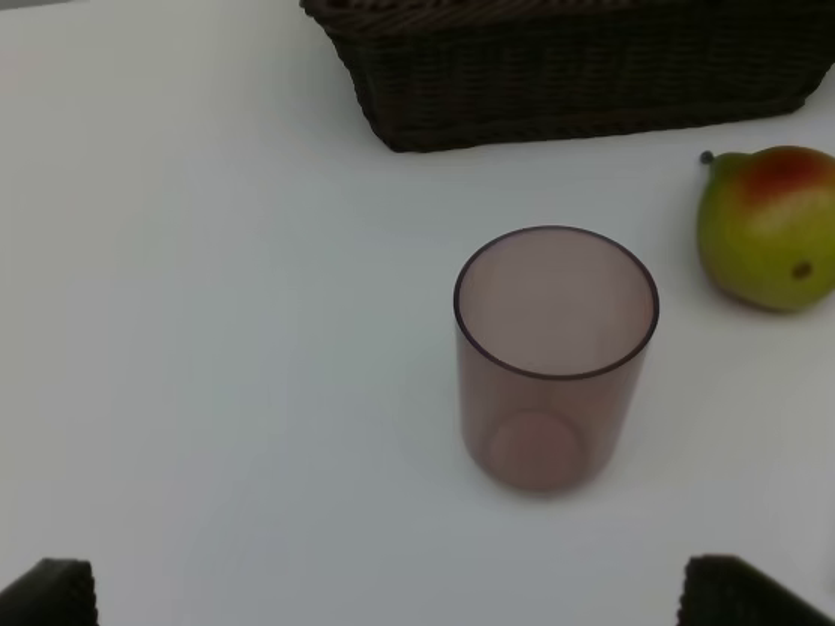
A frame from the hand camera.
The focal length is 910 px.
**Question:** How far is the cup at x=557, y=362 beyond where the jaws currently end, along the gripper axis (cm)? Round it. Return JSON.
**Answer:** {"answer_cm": 21}

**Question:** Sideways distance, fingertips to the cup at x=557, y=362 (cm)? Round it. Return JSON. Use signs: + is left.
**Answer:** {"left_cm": -7}

